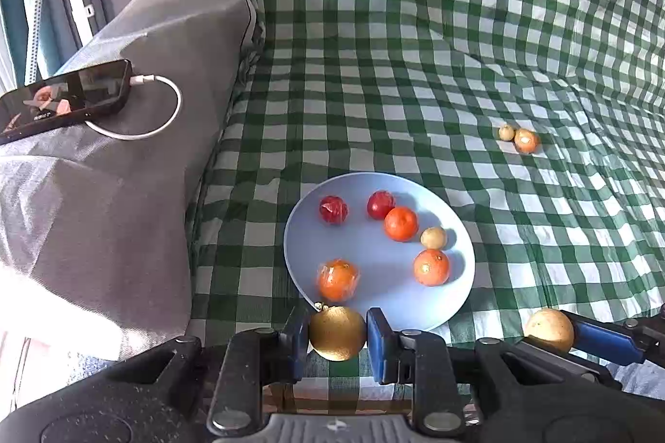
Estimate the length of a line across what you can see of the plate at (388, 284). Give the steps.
Real size ≈ 19.7 cm
Edges: (287, 221), (474, 275)
Apparent size = √((474 − 287)² + (275 − 221)²) = 195 px
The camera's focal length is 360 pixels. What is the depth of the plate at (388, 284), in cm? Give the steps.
Distance = focal length × real size ÷ apparent size = 360 × 19.7 ÷ 195 = 36.4 cm
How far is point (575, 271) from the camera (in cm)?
38.4
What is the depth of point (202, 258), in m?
0.34
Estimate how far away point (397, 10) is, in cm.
58.7
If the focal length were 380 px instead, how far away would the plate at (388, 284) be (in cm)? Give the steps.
Distance = focal length × real size ÷ apparent size = 380 × 19.7 ÷ 195 = 38.4 cm
